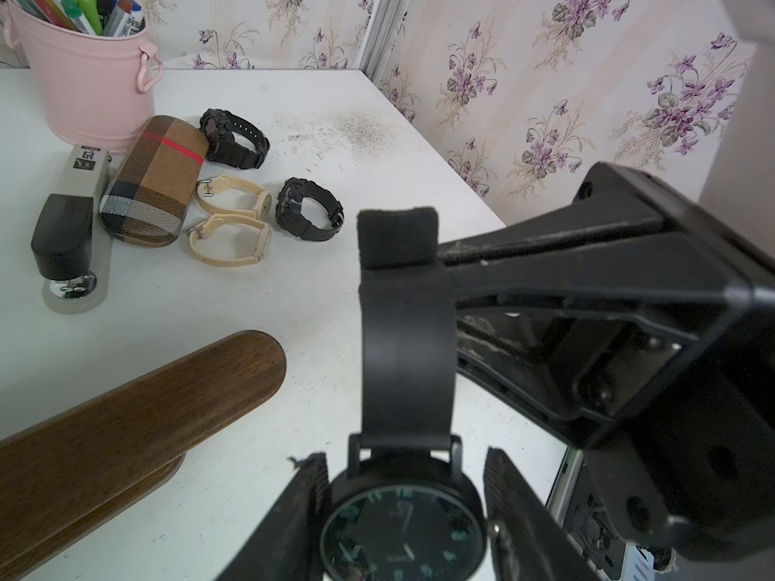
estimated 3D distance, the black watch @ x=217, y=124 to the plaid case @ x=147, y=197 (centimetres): 12
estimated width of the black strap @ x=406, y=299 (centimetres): 2
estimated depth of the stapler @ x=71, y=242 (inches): 9
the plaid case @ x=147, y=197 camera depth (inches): 12
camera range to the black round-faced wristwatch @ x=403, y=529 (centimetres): 8
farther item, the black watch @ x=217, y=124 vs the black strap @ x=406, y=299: black watch
